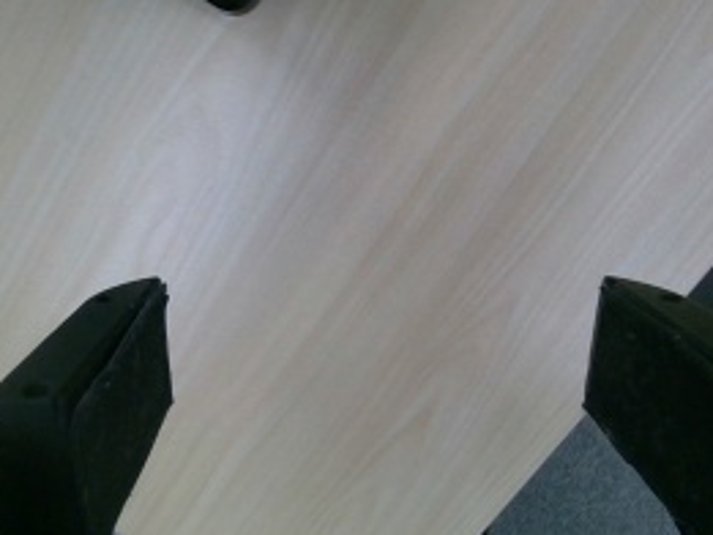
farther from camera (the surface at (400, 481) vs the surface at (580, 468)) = The surface at (580, 468)
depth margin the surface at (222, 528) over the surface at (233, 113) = 5.8 cm
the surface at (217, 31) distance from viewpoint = 27.4 cm
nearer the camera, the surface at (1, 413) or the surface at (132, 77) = The surface at (1, 413)
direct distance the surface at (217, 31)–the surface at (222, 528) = 27.3 cm
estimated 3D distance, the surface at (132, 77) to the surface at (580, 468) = 107.8 cm
